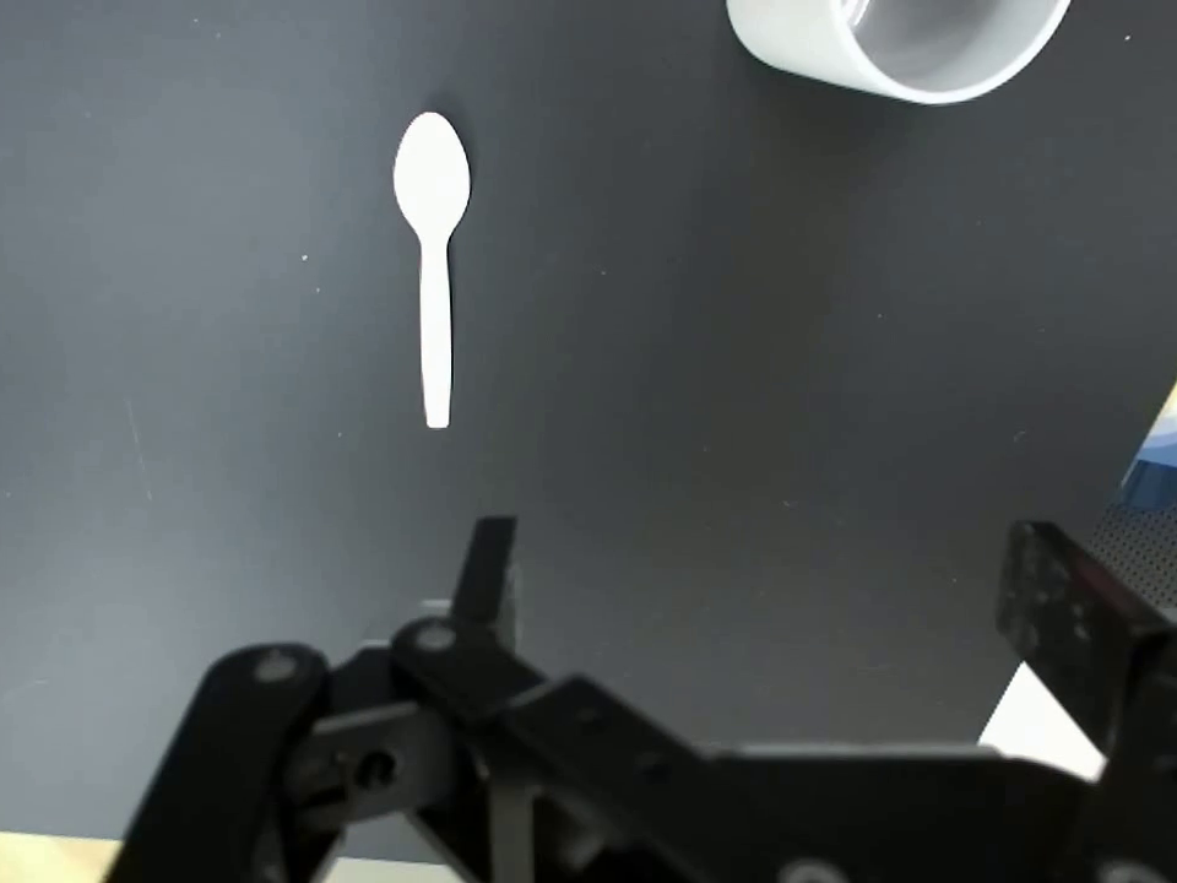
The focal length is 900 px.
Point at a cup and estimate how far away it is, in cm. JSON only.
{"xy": [803, 43], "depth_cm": 30.8}
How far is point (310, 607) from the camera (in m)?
0.472
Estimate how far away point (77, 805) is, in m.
0.496
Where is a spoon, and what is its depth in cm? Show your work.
Location: (433, 185)
Endpoints: (432, 112), (432, 428)
Apparent size = 428 − 112 = 316 px
Actual size ≈ 14.7 cm
Distance = focal length × actual size ÷ apparent size = 900 × 14.7 ÷ 316 = 41.9 cm
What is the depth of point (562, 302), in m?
0.430
